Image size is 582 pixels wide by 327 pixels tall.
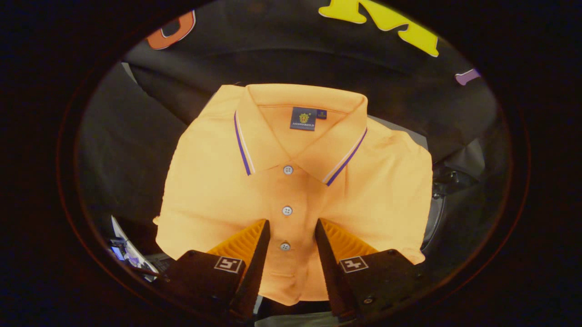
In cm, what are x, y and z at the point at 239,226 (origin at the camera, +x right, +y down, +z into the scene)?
(-5.4, 6.8, 12.3)

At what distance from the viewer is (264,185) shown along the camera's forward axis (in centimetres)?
13.1

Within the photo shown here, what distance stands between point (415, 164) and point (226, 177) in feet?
0.747

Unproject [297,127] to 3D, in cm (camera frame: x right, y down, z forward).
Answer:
(0.2, -4.3, 13.9)

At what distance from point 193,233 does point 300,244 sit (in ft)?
0.384

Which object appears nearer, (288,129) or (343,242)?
(343,242)

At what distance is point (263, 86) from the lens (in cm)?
13.3

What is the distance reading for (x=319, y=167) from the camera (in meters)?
0.131

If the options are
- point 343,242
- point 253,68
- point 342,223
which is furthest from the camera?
point 253,68

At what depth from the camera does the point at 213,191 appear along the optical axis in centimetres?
13.1

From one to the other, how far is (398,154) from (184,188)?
255mm

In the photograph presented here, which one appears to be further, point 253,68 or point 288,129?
point 253,68

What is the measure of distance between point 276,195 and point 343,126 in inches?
3.80

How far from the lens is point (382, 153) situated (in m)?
0.142

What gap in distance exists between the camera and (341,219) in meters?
0.124

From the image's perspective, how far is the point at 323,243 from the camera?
0.100 metres

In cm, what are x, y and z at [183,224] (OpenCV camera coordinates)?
(-13.0, 7.7, 11.7)

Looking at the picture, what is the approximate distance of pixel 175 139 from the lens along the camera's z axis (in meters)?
0.659

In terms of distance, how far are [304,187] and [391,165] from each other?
0.102m

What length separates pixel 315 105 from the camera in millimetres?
138

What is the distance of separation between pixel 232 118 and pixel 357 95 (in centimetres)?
14.6

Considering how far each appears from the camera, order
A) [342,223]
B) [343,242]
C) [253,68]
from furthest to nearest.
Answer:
[253,68] → [342,223] → [343,242]

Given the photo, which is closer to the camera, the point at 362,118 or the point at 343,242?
the point at 343,242
